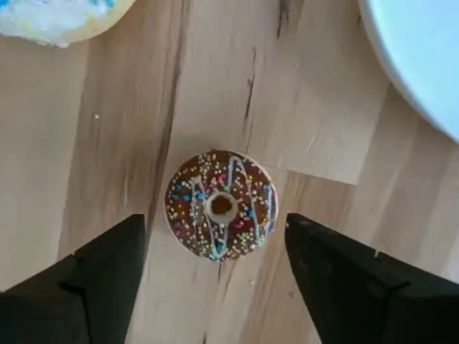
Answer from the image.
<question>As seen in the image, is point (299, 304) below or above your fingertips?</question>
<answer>Below</answer>
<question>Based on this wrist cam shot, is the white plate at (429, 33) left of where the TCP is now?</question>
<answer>Nope</answer>
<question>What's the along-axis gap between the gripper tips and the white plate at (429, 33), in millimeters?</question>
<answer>41mm</answer>
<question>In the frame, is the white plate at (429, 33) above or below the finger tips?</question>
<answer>Above</answer>
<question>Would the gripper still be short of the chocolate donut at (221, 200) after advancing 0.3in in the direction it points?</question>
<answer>Yep</answer>
